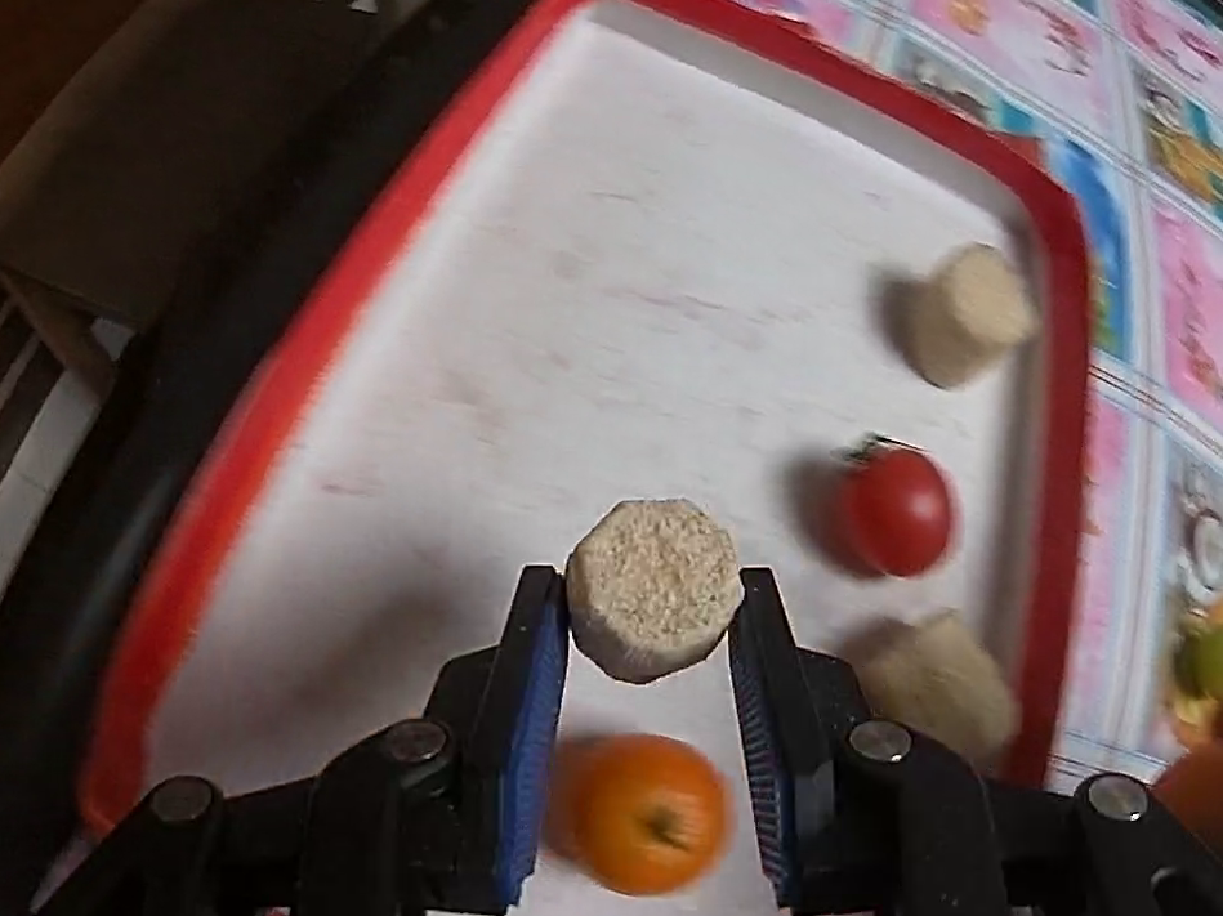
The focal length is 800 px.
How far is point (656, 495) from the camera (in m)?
0.20
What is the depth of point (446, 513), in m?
0.18
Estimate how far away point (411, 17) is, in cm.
27.5
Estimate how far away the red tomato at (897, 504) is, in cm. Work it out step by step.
Real size ≈ 3.3 cm
Opposite edges: (876, 575), (914, 449)
Size in pixels = √((914 - 876)² + (575 - 449)²) = 132 px
Depth = focal length · real size / size in pixels = 800 · 3.3 / 132 = 20.0 cm
